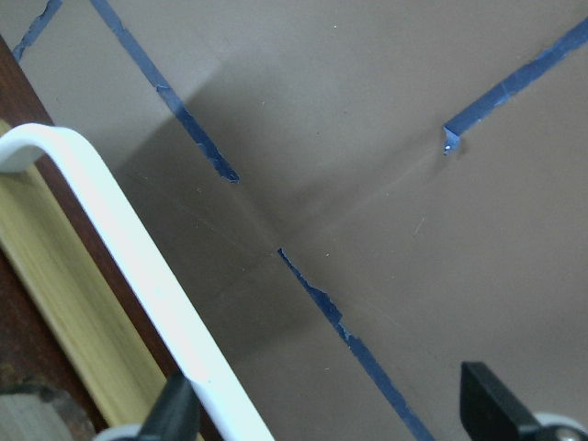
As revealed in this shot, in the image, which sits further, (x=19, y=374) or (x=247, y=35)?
(x=247, y=35)

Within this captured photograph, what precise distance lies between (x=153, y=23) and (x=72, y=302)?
0.669 ft

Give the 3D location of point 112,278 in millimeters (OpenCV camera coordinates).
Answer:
(-75, 24, 176)

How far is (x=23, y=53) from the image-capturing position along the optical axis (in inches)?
12.51

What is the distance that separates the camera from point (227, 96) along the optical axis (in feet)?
0.897

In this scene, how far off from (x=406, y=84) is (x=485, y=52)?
0.043 m

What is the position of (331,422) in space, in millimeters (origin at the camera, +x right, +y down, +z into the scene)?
(24, 136, 289)

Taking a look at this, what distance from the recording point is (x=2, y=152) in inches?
6.26

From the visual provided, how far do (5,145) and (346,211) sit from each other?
175 millimetres

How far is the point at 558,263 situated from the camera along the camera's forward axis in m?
0.231

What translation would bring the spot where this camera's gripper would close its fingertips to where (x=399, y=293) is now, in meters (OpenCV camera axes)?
(0.051, -0.013, 0.100)

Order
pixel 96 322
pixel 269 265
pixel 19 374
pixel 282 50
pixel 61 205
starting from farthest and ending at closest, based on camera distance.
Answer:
pixel 269 265, pixel 282 50, pixel 61 205, pixel 96 322, pixel 19 374

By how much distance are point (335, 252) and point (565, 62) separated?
159mm

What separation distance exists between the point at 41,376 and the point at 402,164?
19.9 cm

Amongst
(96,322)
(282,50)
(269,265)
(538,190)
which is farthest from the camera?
(269,265)

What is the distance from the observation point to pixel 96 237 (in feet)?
0.596

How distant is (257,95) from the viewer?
0.876ft

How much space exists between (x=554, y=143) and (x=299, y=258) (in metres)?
0.157

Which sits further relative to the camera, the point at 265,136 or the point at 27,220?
the point at 265,136

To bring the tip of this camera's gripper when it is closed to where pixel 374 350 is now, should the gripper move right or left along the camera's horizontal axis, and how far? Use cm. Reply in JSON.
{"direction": "right", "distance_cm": 3.8}

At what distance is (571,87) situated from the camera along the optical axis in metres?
0.216

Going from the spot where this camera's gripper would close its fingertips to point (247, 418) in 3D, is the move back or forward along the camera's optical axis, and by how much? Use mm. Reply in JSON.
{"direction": "back", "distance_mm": 31}

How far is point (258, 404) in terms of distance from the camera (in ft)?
0.999

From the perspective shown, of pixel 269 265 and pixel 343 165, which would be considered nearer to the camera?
pixel 343 165

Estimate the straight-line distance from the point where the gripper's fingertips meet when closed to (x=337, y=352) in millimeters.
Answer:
123

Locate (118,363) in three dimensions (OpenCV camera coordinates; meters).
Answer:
(-0.064, 0.051, 0.153)

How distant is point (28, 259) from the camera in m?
0.152
